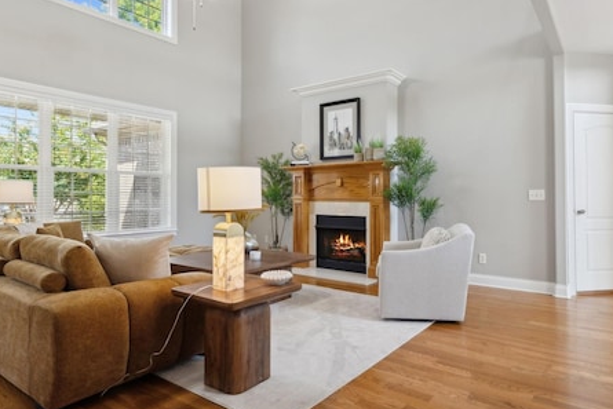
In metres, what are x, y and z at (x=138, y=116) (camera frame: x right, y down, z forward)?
(-2.53, -1.35, 6.21)

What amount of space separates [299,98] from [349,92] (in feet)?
4.25

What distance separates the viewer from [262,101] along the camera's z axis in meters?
7.21

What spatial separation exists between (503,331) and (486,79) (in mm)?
3132

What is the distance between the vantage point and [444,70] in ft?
16.3

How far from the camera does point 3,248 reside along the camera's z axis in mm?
2669

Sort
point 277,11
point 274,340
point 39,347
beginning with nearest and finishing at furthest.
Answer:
point 39,347, point 274,340, point 277,11

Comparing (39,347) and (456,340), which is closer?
(39,347)

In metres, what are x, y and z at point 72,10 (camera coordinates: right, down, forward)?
(-3.08, -2.60, 5.51)

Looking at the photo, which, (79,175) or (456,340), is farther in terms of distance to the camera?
(79,175)

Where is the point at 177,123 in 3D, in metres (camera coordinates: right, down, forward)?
(-2.10, -1.35, 6.65)

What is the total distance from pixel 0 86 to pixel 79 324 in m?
4.28

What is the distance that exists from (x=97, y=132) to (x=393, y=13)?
15.1ft

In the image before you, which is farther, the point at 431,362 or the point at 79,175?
the point at 79,175

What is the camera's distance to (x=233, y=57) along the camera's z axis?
745cm

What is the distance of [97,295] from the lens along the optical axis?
216cm

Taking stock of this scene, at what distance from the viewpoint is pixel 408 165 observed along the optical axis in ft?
15.7

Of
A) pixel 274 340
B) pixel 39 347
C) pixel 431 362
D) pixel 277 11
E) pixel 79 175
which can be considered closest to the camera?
pixel 39 347

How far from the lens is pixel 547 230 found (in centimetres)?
421

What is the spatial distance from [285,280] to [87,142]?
15.4ft

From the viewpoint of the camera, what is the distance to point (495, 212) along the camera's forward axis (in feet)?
15.0

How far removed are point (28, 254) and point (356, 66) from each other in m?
4.86

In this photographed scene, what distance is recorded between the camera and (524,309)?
3599mm
